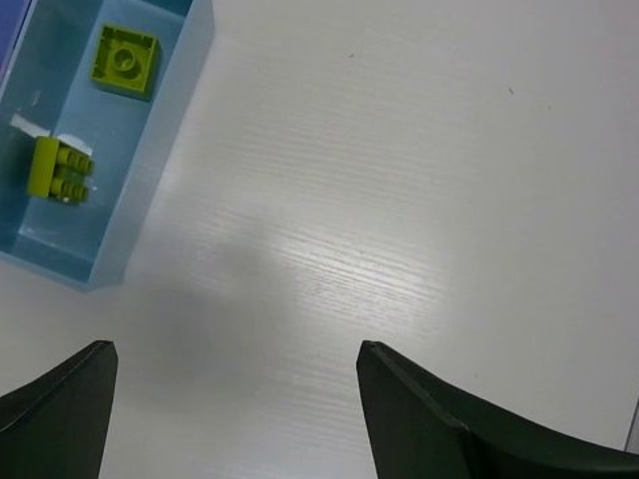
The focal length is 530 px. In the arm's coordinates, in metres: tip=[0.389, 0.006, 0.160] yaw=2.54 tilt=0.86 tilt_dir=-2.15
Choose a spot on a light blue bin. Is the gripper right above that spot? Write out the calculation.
Light blue bin: at (186, 59)
Going straight down, the gripper lands at: (243, 313)
Error right in the picture ≈ -0.029 m
Error up in the picture ≈ 0.136 m
Picture right, in the arm's axes = (cos(yaw), sin(yaw)) = (cos(2.54), sin(2.54)) = (-0.824, 0.566)
Picture up, in the arm's axes = (-sin(yaw), cos(yaw)) = (-0.566, -0.824)
Move = error right × picture right + error up × picture up = -0.029 × (-0.824, 0.566) + 0.136 × (-0.566, -0.824) = (-0.053, -0.128) m
Goal = tip + move = (0.389, 0.006) + (-0.053, -0.128) = (0.336, -0.122) m
Distance to move = √((-0.053)² + (-0.128)²) = 0.139 m
Lined up (within 0.02 m)? 0.139 ≥ 0.02, so no
